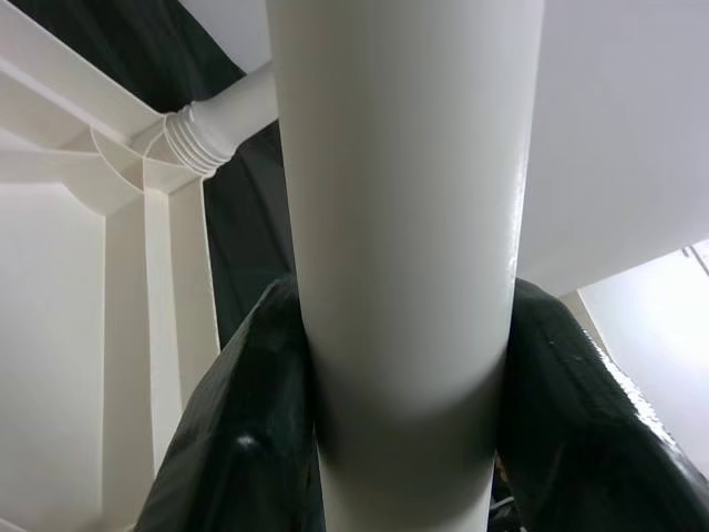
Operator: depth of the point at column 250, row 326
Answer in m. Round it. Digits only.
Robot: 0.07
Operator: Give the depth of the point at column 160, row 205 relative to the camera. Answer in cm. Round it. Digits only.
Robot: 36
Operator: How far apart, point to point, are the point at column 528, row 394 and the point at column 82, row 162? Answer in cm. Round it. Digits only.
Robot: 32
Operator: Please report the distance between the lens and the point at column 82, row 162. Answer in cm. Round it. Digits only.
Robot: 29
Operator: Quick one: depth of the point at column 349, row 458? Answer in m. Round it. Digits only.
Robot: 0.07
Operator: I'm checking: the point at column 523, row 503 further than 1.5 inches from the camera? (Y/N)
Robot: Y
